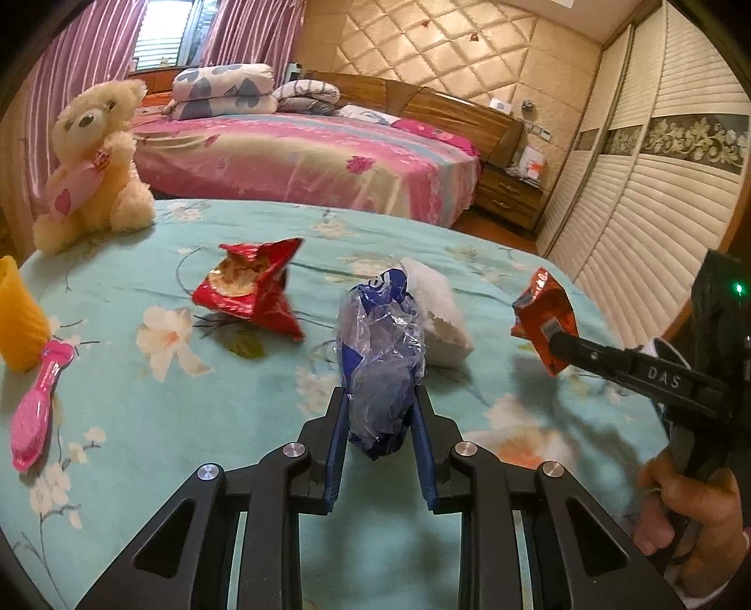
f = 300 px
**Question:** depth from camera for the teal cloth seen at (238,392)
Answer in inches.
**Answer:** The camera is 6.3 inches from the teal cloth seen at (238,392).

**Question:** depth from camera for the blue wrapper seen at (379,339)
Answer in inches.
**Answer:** The camera is 4.4 inches from the blue wrapper seen at (379,339).

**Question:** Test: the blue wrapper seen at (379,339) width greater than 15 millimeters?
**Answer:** Yes

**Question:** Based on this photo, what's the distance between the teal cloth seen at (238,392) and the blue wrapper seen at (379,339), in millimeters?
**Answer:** About 103 millimeters apart.

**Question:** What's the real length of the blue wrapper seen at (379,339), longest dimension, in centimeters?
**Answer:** Probably 7.2 centimeters.

